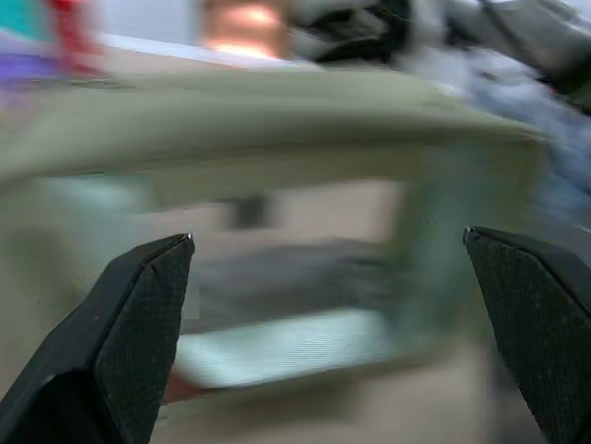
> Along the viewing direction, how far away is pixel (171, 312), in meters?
0.087
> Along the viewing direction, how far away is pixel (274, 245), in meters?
0.325
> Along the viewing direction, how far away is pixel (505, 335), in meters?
0.084
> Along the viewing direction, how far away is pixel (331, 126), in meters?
0.139
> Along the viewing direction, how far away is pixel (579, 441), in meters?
0.062
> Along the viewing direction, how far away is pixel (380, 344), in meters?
0.250
